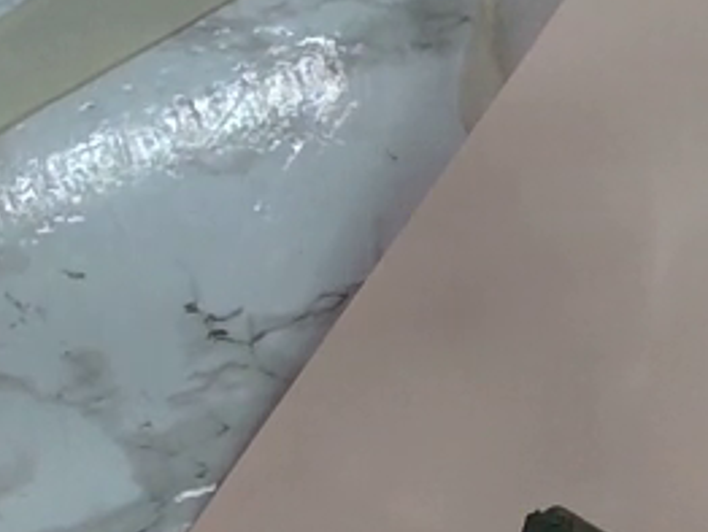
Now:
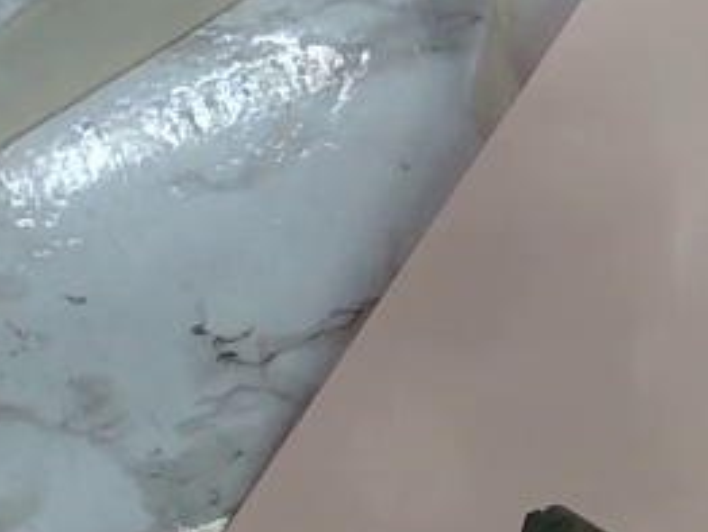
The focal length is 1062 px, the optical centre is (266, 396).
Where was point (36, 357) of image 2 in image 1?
[34, 329]
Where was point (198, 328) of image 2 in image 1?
[191, 306]
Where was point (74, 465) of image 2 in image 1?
[67, 435]
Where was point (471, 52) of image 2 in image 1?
[458, 50]
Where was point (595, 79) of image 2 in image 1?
[575, 79]
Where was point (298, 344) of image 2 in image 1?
[286, 324]
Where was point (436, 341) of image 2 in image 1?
[418, 325]
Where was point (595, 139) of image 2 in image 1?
[574, 136]
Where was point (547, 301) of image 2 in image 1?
[524, 289]
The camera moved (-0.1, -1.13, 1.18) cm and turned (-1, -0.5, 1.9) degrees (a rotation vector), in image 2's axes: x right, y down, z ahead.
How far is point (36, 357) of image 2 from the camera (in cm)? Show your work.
In image 1: (34, 329)
Lens distortion: small
Without the rotation = (34, 329) rotated by (1, 0.5, -1.9) degrees = (41, 318)
Disparity in y = 318 - 357 = -39 px
Pixels from centre = 318 - 396 = -78 px
Depth = (focal length · move down - pixels from centre · move ahead) / disparity = (1062 · (-1.13) - (-78) · 1.18) / (-39) = (-1200.06 - (-92.04)) / (-39) = -1108.02 / (-39) = 28.4 cm
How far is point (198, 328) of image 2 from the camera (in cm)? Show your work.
In image 1: (191, 306)
Lens distortion: small
Without the rotation = (191, 306) rotated by (1, 0.5, -1.9) degrees = (197, 290)
Disparity in y = 290 - 328 = -38 px
Pixels from centre = 290 - 396 = -106 px
Depth = (focal length · move down - pixels from centre · move ahead) / disparity = (1062 · (-1.13) - (-106) · 1.18) / (-38) = (-1200.06 - (-125.08)) / (-38) = -1074.98 / (-38) = 28.3 cm
